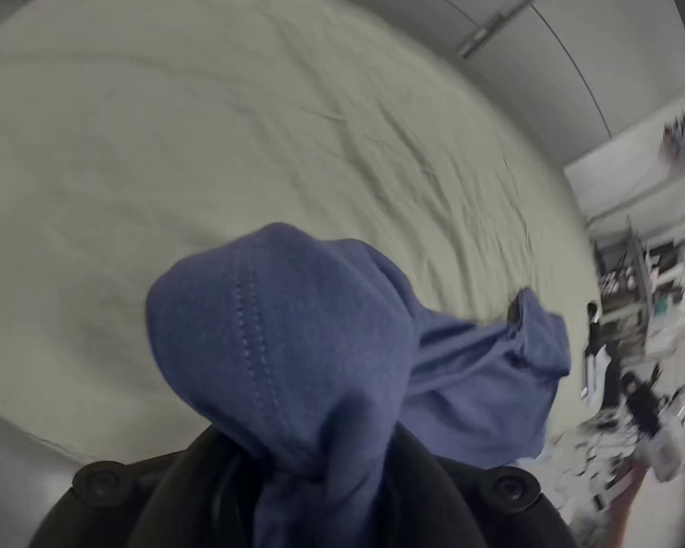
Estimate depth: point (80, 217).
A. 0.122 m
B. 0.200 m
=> A.
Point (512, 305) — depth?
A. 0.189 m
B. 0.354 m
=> B.
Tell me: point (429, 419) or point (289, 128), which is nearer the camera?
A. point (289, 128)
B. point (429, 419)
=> B.
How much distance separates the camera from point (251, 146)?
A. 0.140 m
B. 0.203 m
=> B.
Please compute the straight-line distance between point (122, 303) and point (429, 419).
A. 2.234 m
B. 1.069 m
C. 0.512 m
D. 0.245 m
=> D.
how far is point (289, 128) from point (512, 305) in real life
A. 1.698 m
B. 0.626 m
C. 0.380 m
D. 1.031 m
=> C.
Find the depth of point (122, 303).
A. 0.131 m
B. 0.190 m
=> A.
